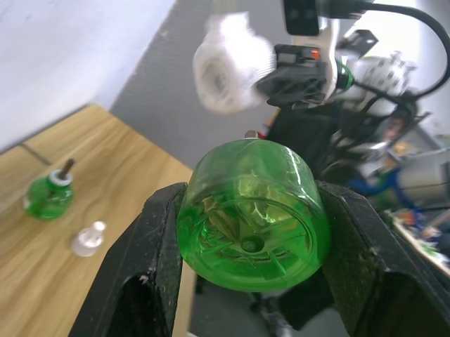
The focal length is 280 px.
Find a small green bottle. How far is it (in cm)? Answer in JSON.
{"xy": [49, 196], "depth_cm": 30.3}
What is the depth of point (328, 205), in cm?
8.1
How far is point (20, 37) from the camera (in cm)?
24.7
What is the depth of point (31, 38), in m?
0.260
